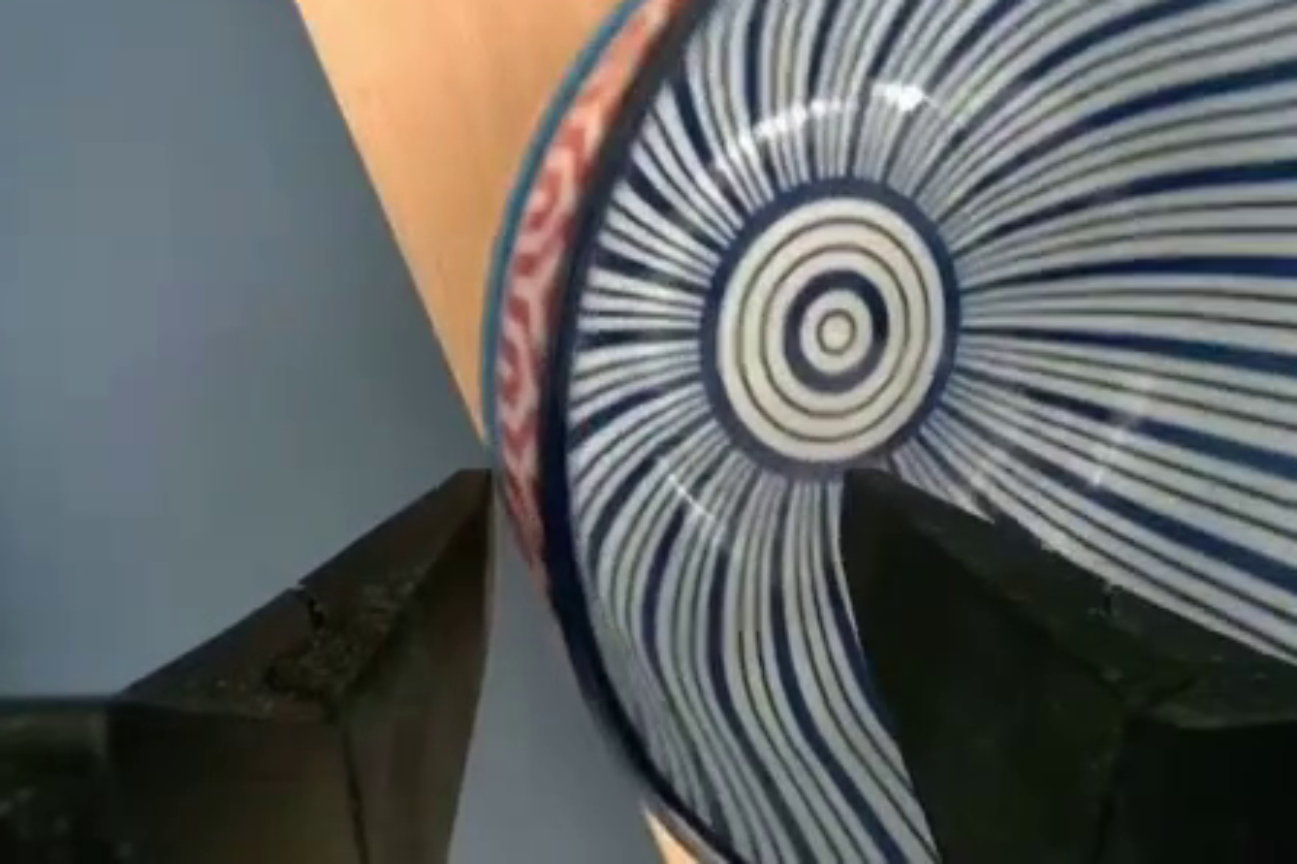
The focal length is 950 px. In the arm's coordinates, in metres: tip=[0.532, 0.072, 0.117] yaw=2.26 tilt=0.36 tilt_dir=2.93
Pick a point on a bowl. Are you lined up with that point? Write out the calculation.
Bowl: pixel (998, 205)
Where the gripper would land: (617, 471)
Offset right in the picture: about 0.056 m
Offset up in the picture: about 0.037 m
Picture right, in the arm's axes = (cos(yaw), sin(yaw)) = (cos(2.26), sin(2.26)) = (-0.636, 0.772)
Picture up, in the arm's axes = (-sin(yaw), cos(yaw)) = (-0.772, -0.636)
Move = offset right * picture right + offset up * picture up = 0.056 * (-0.636, 0.772) + 0.037 * (-0.772, -0.636) = (-0.064, 0.020) m
Goal = tip + move = (0.532, 0.072) + (-0.064, 0.020) = (0.468, 0.092) m
Distance to move = sqrt((-0.064)^2 + 0.020^2) = 0.067 m
Lined up (within 0.02 m)? 0.067 >= 0.02, so no
